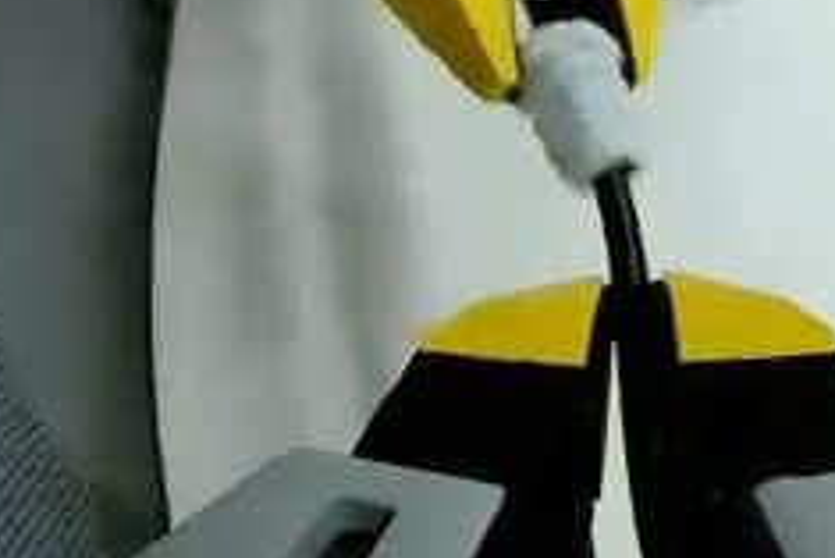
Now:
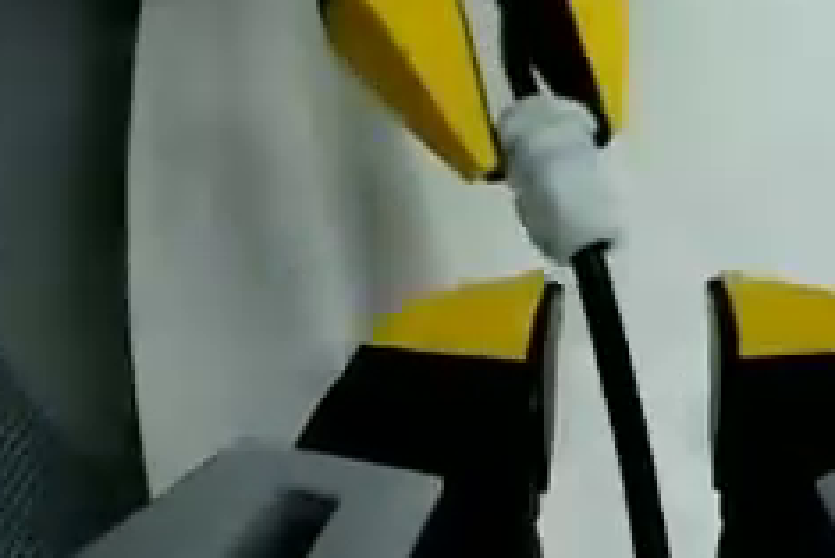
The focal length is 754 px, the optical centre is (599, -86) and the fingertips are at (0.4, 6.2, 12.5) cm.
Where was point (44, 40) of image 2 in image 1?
[74, 53]
